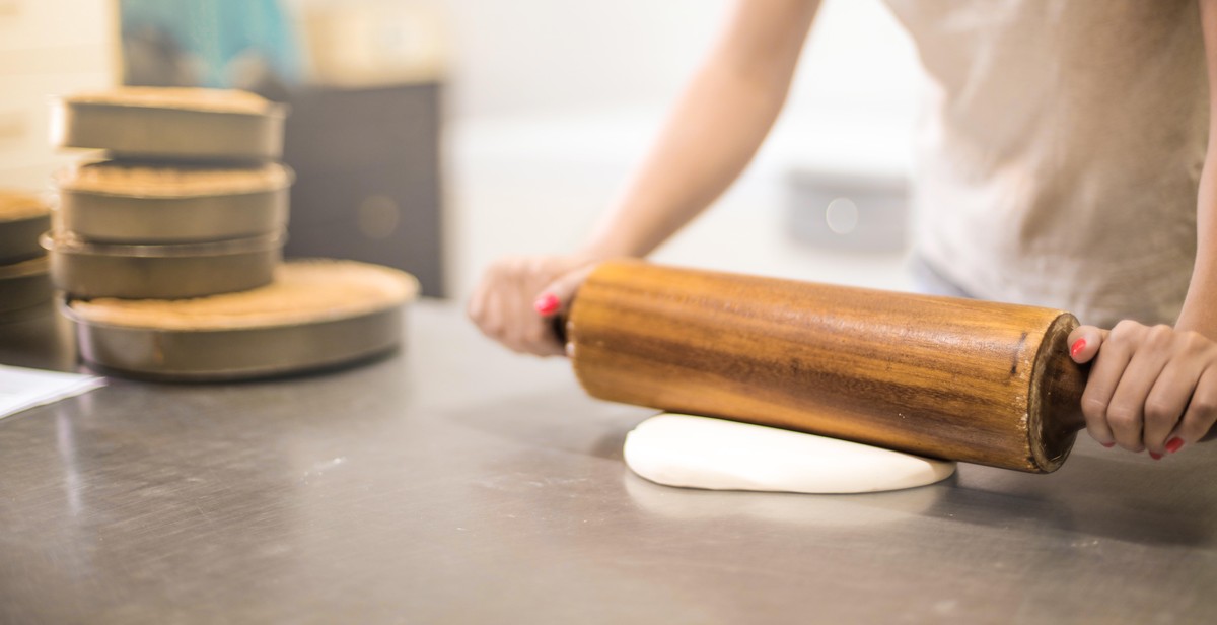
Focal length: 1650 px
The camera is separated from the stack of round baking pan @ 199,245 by 1.36 m.
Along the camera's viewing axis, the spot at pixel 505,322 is 1.27 m out.
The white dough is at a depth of 1.09 m.
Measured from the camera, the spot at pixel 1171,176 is 1.28 m away.
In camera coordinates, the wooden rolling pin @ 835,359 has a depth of 1.08 m.
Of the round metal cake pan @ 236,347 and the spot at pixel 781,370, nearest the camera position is the spot at pixel 781,370.
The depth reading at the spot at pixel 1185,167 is 1.27 m.
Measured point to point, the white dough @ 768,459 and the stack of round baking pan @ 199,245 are 0.54 m apart.
